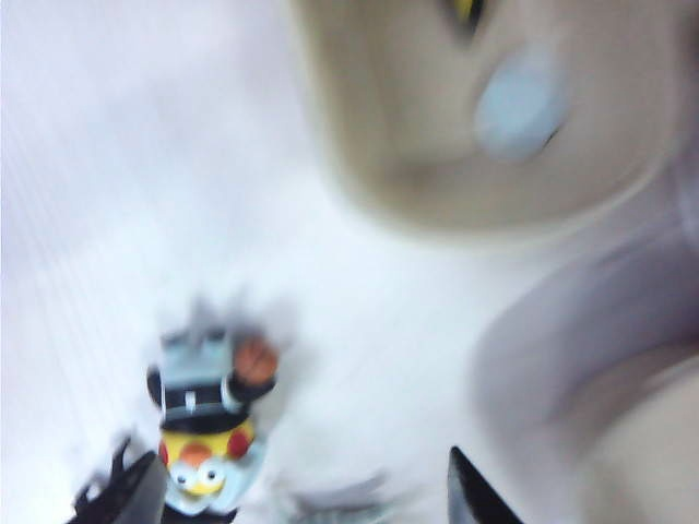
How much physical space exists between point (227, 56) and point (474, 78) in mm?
90

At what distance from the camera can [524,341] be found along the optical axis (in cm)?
20.5

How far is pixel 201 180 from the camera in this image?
0.185 metres

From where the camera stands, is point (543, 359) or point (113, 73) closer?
point (113, 73)

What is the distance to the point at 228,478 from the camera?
171mm

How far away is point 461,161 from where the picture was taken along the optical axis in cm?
18.9

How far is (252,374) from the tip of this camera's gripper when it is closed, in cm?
8.4

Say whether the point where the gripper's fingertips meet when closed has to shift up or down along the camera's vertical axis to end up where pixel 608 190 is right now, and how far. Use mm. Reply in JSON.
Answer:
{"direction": "up", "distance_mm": 58}

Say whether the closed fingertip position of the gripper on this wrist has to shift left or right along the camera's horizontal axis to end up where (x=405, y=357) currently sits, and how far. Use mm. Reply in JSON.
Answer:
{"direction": "right", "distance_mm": 29}

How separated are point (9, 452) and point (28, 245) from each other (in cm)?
8.4

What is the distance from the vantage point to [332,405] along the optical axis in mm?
203

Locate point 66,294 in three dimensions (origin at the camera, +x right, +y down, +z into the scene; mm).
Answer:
(-108, 13, 187)

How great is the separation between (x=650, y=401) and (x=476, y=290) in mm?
88

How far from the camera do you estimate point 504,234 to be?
19.7cm

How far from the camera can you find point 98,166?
0.181 m

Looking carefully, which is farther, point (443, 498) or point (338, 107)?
point (443, 498)

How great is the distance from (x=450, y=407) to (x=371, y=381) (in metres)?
0.035

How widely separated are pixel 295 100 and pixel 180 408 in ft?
0.382

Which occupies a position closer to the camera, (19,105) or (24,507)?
(19,105)

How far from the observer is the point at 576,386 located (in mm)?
210

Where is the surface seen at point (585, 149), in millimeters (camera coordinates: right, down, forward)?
(78, -38, 169)

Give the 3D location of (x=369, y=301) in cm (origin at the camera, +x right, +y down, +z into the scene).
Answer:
(0.6, 1.6, 19.7)

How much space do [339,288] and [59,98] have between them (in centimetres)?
12.1

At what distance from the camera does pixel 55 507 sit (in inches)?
7.89

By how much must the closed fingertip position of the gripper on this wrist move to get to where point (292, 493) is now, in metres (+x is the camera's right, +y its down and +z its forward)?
(-0.018, 0.060, 0.112)
